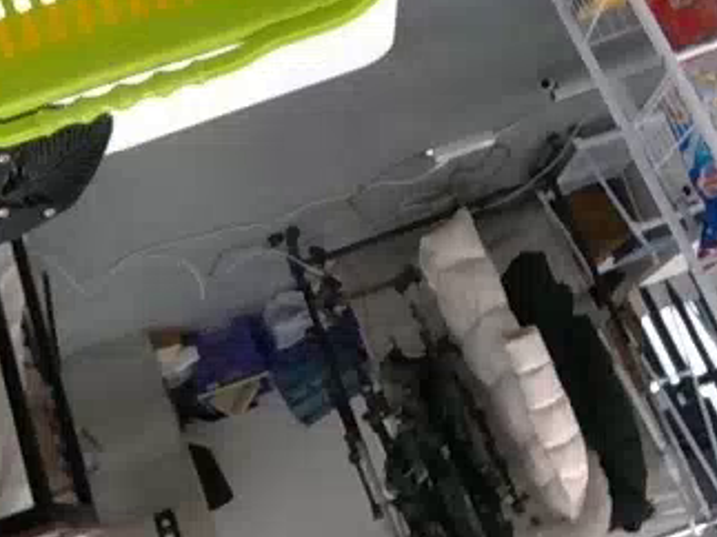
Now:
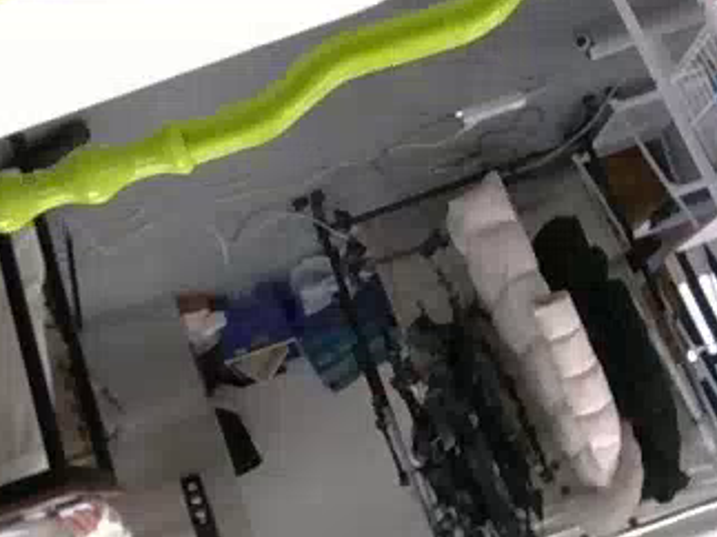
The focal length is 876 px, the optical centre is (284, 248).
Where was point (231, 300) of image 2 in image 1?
[205, 335]
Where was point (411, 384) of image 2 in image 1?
[384, 418]
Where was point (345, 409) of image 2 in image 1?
[317, 443]
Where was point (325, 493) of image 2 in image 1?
[297, 528]
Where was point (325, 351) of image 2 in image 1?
[297, 386]
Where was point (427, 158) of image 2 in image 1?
[398, 196]
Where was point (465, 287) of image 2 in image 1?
[436, 322]
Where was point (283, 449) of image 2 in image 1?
[255, 484]
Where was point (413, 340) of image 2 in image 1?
[386, 375]
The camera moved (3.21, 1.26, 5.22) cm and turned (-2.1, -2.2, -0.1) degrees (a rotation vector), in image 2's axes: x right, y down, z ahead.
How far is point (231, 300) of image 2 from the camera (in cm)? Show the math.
Match in image 1: (205, 335)
Lens distortion: small
Without the rotation = (205, 335) rotated by (2.1, 2.2, 0.1) degrees = (239, 302)
Parallax in x = 239 − 231 = 8 px, too small to triangulate
Depth ≈ 429.5 cm
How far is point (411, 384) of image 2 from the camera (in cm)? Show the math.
Match in image 1: (384, 418)
Lens distortion: small
Without the rotation = (384, 418) rotated by (2.1, 2.2, 0.1) degrees = (417, 386)
Parallax in x = 417 − 411 = 6 px, too small to triangulate
Depth ≈ 328.7 cm
